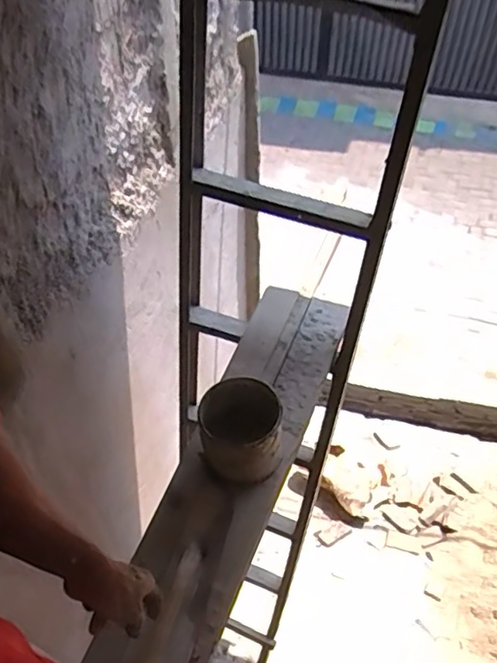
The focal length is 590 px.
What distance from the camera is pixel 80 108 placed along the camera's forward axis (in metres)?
1.622

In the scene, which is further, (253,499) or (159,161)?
(159,161)

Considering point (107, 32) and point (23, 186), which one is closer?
point (23, 186)

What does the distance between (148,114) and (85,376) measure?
2.770 ft

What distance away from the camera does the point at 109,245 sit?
1.837 m

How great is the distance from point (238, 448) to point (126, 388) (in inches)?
40.61

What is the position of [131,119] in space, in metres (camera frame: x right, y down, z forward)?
(-0.351, -0.612, 1.904)

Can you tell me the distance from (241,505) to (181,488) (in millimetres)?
153

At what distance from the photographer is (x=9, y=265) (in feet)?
4.659

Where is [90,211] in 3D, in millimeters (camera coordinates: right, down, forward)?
(-442, -319, 1731)

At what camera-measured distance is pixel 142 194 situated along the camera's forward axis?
6.571 feet

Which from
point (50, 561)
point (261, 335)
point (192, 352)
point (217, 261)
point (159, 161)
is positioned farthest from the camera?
point (217, 261)

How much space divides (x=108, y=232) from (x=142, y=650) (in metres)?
1.200

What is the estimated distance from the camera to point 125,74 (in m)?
1.832

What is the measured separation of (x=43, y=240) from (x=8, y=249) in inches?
5.84

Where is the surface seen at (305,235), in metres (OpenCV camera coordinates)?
(0.253, -0.408, 2.765)

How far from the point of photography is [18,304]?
4.803 feet

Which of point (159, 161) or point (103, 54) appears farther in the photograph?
point (159, 161)

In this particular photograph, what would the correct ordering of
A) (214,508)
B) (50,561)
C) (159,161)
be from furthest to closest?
(159,161)
(214,508)
(50,561)

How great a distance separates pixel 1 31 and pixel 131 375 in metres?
1.174

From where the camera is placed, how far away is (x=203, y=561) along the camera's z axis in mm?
1209

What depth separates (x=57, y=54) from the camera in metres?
1.517

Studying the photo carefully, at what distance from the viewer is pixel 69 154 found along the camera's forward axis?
159.7 cm
